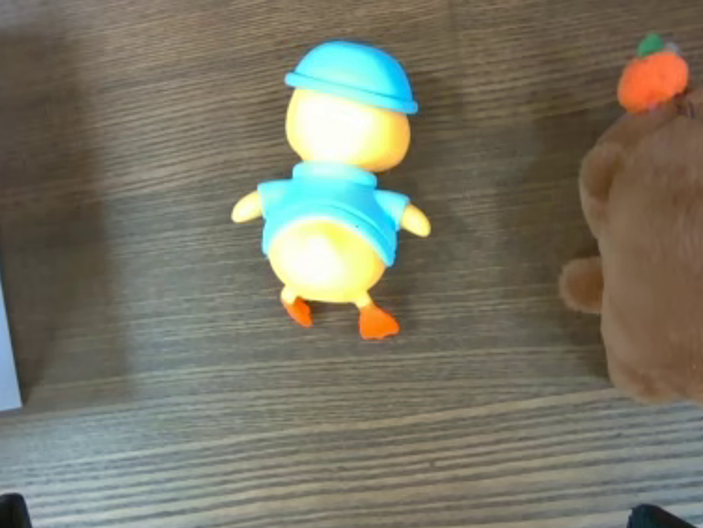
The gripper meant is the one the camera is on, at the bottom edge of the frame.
How much further along its pointing direction must the tool tip go to reach the level of the blue hat at column 345, row 69?
[a] 0.295 meters
[b] 0.174 meters
[c] 0.102 meters
[d] 0.502 meters
Answer: b
Distance from the jaw tips to the orange ball at column 655, row 75 along the approach axis?
[a] 0.157 meters
[b] 0.074 meters
Answer: a
Is the orange ball at column 655, row 75 left or right of the robot hand?
[a] left
[b] right
Answer: b
